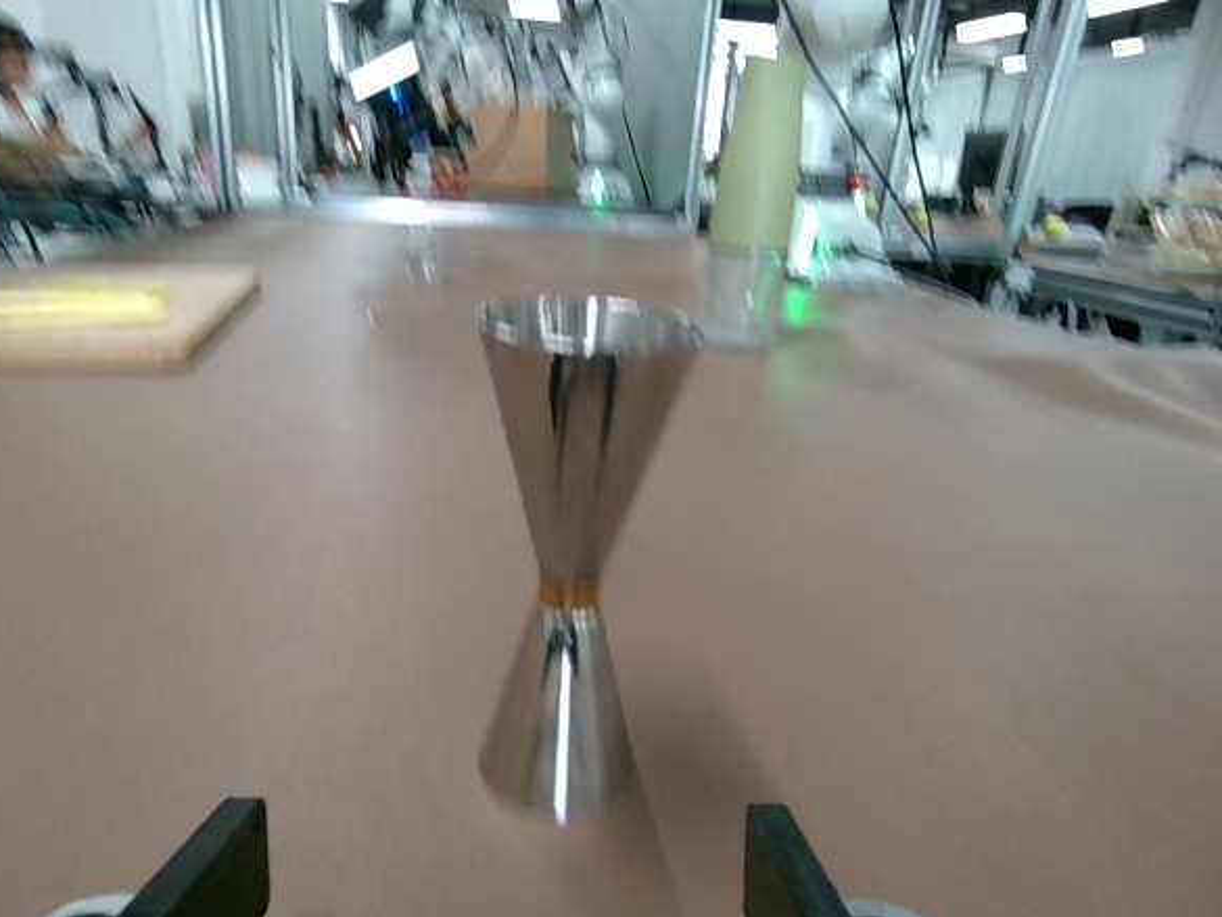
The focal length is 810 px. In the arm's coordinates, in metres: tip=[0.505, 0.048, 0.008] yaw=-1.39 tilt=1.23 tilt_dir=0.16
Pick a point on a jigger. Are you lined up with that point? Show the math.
Jigger: pixel (588, 374)
Spot straight below the gripper: (509, 888)
Error right in the picture ≈ 0.013 m
Error up in the picture ≈ 0.024 m
Picture right, in the arm's axes = (cos(yaw), sin(yaw)) = (cos(-1.39), sin(-1.39)) = (0.180, -0.984)
Picture up, in the arm's axes = (-sin(yaw), cos(yaw)) = (0.984, 0.180)
Move = error right · picture right + error up · picture up = 0.013 · (0.180, -0.984) + 0.024 · (0.984, 0.180) = (0.026, -0.008) m
Target = tip + move = (0.505, 0.048) + (0.026, -0.008) = (0.531, 0.040) m
Distance to move = √(0.026² + (-0.008)²) = 0.027 m
Lined up (within 0.02 m)? 0.027 ≥ 0.02, so no
